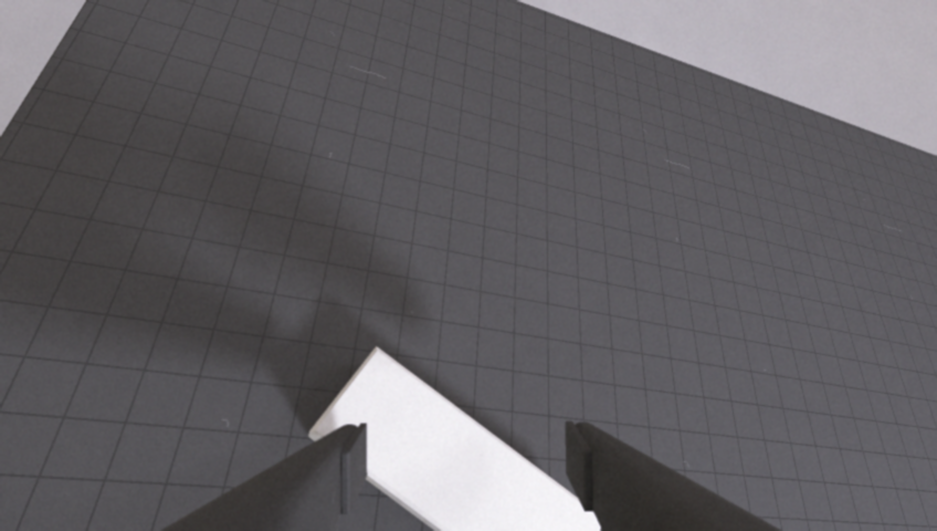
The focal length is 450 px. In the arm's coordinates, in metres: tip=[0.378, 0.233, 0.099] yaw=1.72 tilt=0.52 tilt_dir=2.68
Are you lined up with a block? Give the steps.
Block: at (445, 458)
Going straight down, the gripper lands at: (443, 449)
Offset right in the picture ~ 0.001 m
Offset up in the picture ~ -0.003 m
Picture right, in the arm's axes = (cos(yaw), sin(yaw)) = (cos(1.72), sin(1.72)) = (-0.149, 0.989)
Picture up, in the arm's axes = (-sin(yaw), cos(yaw)) = (-0.989, -0.149)
Move = offset right * picture right + offset up * picture up = 0.001 * (-0.149, 0.989) + (-0.003) * (-0.989, -0.149) = (0.003, 0.001) m
New position = tip + move = (0.378, 0.233) + (0.003, 0.001) = (0.381, 0.234) m
Distance to move = sqrt(0.003**2 + 0.001**2) = 0.003 m
Lined up (within 0.02 m)? 0.003 < 0.02, so yes
